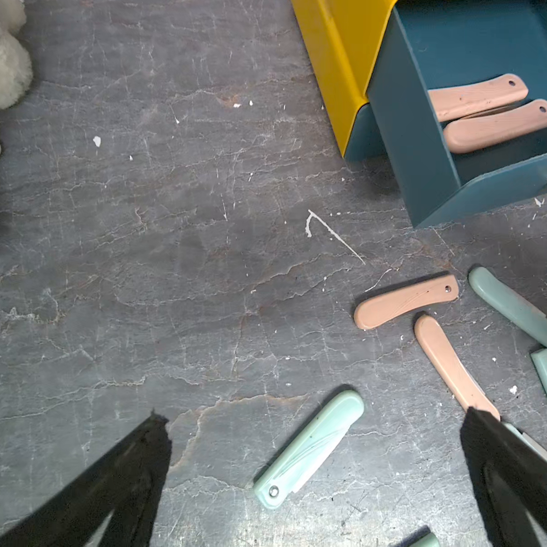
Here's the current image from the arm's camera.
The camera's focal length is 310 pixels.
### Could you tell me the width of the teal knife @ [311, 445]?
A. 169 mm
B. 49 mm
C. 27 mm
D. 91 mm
C. 27 mm

